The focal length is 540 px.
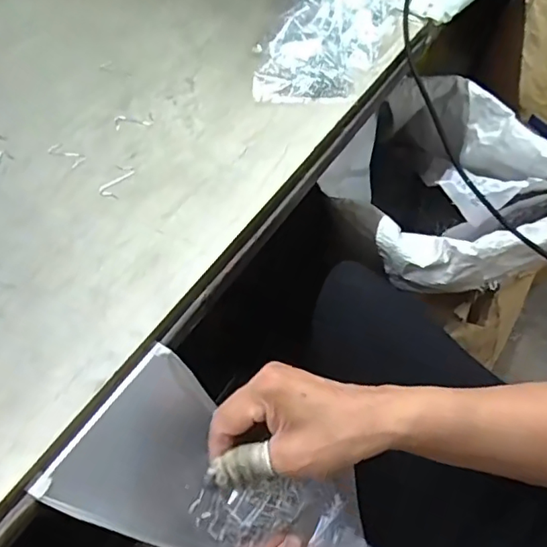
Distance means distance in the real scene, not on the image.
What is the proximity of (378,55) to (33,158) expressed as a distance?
0.35 m

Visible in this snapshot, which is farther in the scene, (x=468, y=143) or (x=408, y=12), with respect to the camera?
(x=468, y=143)

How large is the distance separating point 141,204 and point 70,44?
0.756ft

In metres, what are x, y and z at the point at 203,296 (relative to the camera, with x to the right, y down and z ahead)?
(-0.052, 0.017, 0.410)

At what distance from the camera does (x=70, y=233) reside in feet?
1.44

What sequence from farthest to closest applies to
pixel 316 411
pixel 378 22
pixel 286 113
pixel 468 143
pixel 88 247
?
pixel 468 143, pixel 378 22, pixel 286 113, pixel 88 247, pixel 316 411

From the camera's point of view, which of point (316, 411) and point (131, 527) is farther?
point (131, 527)

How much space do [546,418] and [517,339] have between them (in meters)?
0.91

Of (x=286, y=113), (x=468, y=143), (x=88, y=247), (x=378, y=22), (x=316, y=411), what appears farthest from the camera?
(x=468, y=143)

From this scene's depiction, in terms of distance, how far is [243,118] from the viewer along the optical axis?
0.50m

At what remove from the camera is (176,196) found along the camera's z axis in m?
0.45

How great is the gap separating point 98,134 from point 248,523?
352 mm

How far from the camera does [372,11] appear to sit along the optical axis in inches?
22.59

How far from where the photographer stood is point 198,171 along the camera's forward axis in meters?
0.47

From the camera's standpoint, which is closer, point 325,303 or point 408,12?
point 325,303

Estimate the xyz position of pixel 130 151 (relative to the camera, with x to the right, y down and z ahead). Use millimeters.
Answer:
(-125, -108, 485)

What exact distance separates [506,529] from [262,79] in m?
0.46

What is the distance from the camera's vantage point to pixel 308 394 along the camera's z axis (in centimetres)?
32.8

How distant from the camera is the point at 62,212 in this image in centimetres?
45.2

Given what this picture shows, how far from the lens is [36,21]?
582 mm

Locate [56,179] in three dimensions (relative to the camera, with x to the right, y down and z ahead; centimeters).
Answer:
(-18.3, -8.0, 47.3)

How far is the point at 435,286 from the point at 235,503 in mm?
348

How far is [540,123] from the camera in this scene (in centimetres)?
83.2
